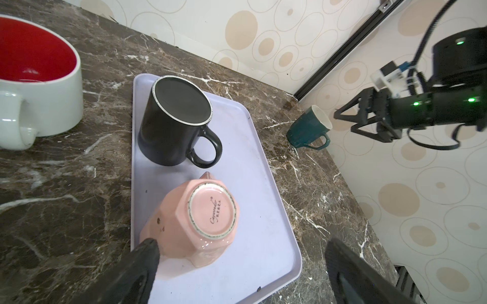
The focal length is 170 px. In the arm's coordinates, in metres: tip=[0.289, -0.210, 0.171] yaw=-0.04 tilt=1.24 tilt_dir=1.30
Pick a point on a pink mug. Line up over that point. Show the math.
Pink mug: at (196, 224)
Spot straight below the gripper: (173, 277)
Error right in the picture ~ -0.009 m (as if seen from straight overhead; perspective puts the point's pixel right of the landing spot)
Error up in the picture ~ 0.026 m
Picture right, in the arm's axes = (cos(yaw), sin(yaw)) = (cos(-0.04), sin(-0.04)) = (0.999, -0.040)
Picture up, in the arm's axes = (-sin(yaw), cos(yaw)) = (0.040, 0.999)
Move = error right * picture right + error up * picture up = -0.009 * (0.999, -0.040) + 0.026 * (0.040, 0.999) = (-0.008, 0.026) m
New position = tip + move = (0.289, -0.210) + (-0.008, 0.026) = (0.281, -0.184) m
Length of the move = sqrt((-0.008)**2 + 0.026**2) = 0.027 m
Lined up before the move (within 0.02 m)? 0.027 >= 0.02, so no
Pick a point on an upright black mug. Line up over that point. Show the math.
Upright black mug: at (171, 132)
Spot straight below the gripper: (173, 277)
Error right in the picture ~ -0.047 m
Error up in the picture ~ 0.131 m
Picture right, in the arm's axes = (cos(yaw), sin(yaw)) = (cos(-0.04), sin(-0.04)) = (0.999, -0.040)
Picture up, in the arm's axes = (-sin(yaw), cos(yaw)) = (0.040, 0.999)
Move = error right * picture right + error up * picture up = -0.047 * (0.999, -0.040) + 0.131 * (0.040, 0.999) = (-0.042, 0.133) m
New position = tip + move = (0.289, -0.210) + (-0.042, 0.133) = (0.247, -0.077) m
Length of the move = sqrt((-0.042)**2 + 0.133**2) = 0.139 m
Lined up before the move (within 0.02 m)? 0.139 >= 0.02, so no
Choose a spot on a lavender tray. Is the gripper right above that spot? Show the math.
Lavender tray: at (253, 182)
Spot straight below the gripper: (173, 277)
Error right in the picture ~ 0.136 m
Error up in the picture ~ 0.166 m
Picture right, in the arm's axes = (cos(yaw), sin(yaw)) = (cos(-0.04), sin(-0.04)) = (0.999, -0.040)
Picture up, in the arm's axes = (-sin(yaw), cos(yaw)) = (0.040, 0.999)
Move = error right * picture right + error up * picture up = 0.136 * (0.999, -0.040) + 0.166 * (0.040, 0.999) = (0.143, 0.160) m
New position = tip + move = (0.289, -0.210) + (0.143, 0.160) = (0.432, -0.050) m
Length of the move = sqrt(0.143**2 + 0.160**2) = 0.215 m
Lined up (within 0.02 m)? 0.215 >= 0.02, so no
